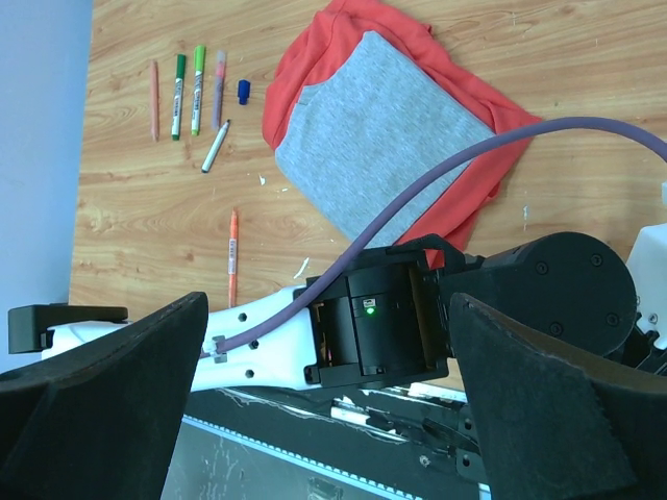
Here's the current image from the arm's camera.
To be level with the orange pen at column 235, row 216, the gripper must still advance 32.2 cm.
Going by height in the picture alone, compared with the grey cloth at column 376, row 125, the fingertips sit lower.
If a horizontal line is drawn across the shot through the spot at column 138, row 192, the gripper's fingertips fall below it.
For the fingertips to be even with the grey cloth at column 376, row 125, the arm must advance 29.1 cm.
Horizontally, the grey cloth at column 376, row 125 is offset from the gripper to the right.
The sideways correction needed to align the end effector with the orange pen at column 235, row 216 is 12.8 cm left.
